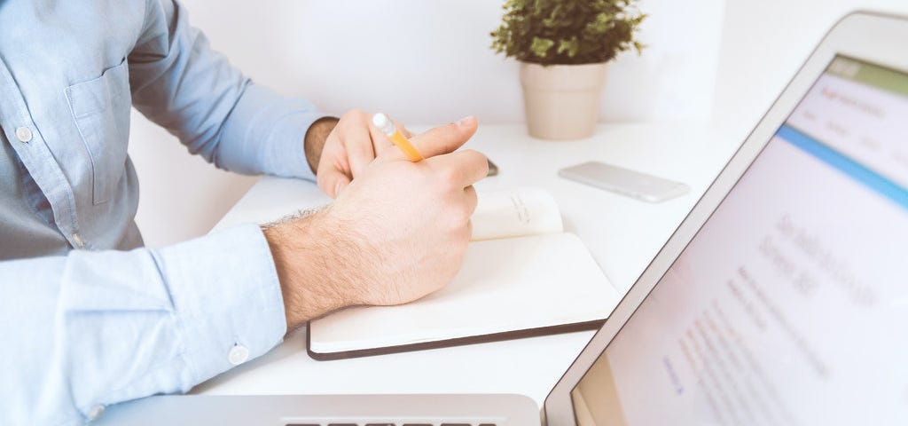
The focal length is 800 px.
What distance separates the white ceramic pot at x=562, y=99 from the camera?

About 35.6in from the camera.

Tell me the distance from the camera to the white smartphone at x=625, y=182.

Estimated at 29.9in.

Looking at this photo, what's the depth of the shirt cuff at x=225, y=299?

The shirt cuff at x=225, y=299 sits about 19.1in away.

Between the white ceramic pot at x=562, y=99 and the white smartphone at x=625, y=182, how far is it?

Estimated: 7.1in.

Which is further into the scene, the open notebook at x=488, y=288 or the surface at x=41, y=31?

The surface at x=41, y=31 is further.

